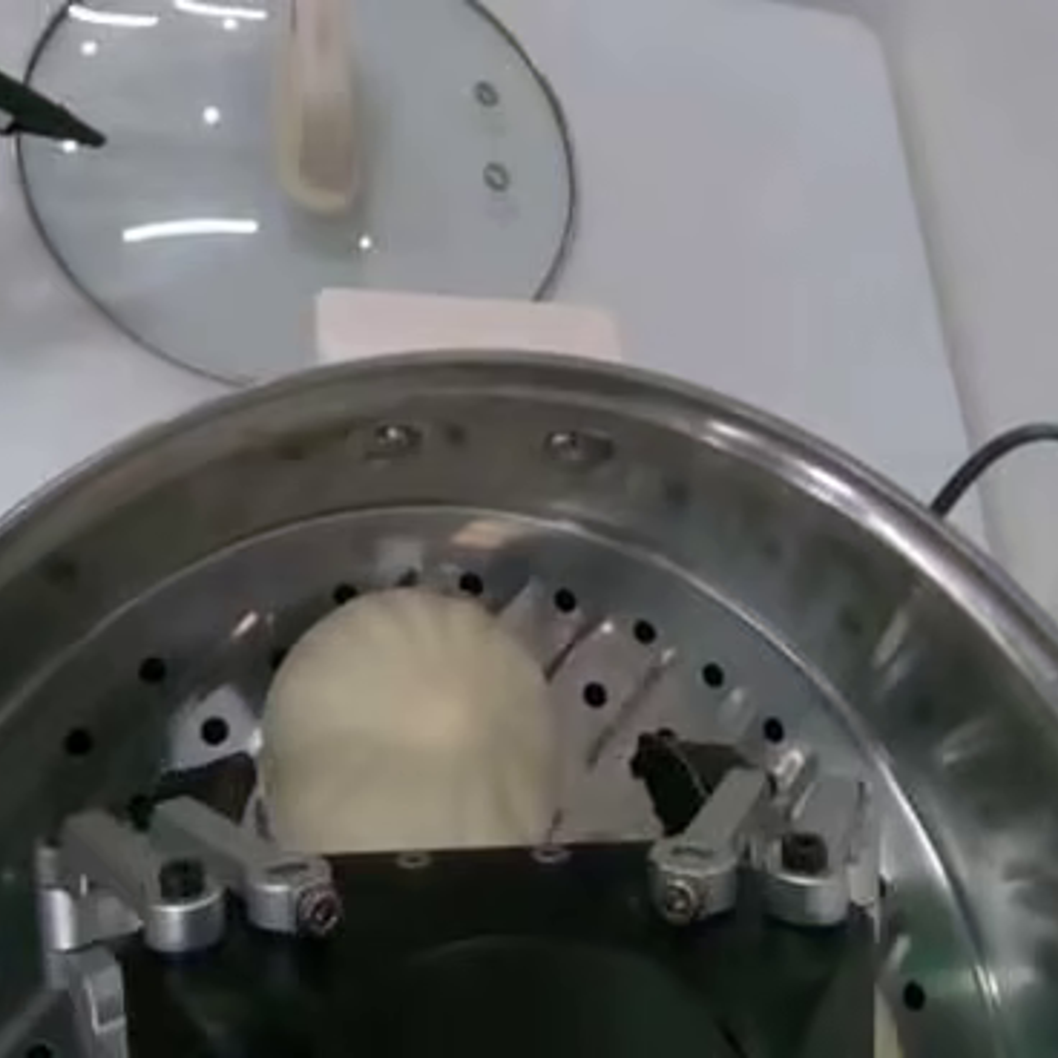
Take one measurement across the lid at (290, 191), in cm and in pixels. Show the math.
Real size ≈ 27.2 cm
Edges: (27, 191), (573, 191)
Size in the image = 573 - 27 = 546 px
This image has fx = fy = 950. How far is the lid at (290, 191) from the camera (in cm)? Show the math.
Depth = focal length * real size / size in the image = 950 * 27.2 / 546 = 47.3 cm
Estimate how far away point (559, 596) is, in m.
0.269
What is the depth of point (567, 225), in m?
0.486
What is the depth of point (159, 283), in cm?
43.9
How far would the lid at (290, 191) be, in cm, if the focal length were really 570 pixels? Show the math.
Depth = focal length * real size / size in the image = 570 * 27.2 / 546 = 28.4 cm
